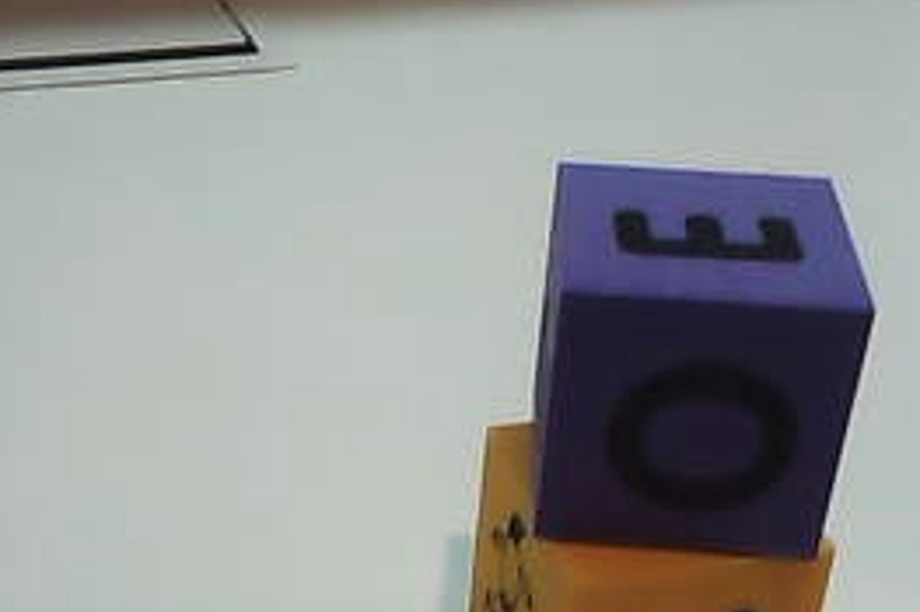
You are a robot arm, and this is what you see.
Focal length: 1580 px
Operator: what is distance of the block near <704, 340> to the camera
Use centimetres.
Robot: 25.8 cm
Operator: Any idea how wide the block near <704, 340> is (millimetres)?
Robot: 52 mm
